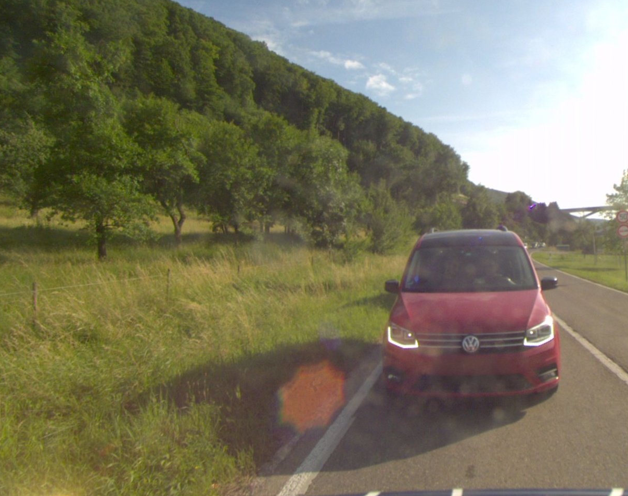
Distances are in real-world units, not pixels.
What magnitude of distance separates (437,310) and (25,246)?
23.4 m

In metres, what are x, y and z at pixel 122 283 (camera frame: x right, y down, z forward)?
(-5.58, 1.15, 17.43)

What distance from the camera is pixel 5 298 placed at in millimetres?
13984

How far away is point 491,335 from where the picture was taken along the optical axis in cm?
400

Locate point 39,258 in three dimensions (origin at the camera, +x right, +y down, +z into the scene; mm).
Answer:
(-10049, 437, 22685)

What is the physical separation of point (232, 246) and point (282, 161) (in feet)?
22.0

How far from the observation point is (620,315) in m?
9.32

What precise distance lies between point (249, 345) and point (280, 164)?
22759 millimetres

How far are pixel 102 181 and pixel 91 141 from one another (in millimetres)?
1445

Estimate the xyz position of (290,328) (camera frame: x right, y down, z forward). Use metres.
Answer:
(-0.35, 1.60, 9.96)

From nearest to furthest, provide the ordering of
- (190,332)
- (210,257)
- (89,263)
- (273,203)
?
(190,332)
(89,263)
(210,257)
(273,203)

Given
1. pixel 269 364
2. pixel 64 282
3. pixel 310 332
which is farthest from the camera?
pixel 64 282

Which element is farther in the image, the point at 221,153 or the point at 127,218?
the point at 221,153

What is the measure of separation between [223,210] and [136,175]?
700 cm

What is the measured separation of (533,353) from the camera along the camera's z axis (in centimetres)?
386

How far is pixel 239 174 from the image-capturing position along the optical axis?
85.0 ft

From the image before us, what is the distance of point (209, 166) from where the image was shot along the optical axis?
92.9ft

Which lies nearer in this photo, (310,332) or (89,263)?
(310,332)

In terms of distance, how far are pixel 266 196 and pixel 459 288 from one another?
22482 millimetres

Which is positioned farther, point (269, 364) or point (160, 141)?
point (160, 141)

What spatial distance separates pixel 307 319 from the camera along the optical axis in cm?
1035

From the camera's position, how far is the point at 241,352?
8.17 m

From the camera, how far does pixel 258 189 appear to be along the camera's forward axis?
94.3 ft
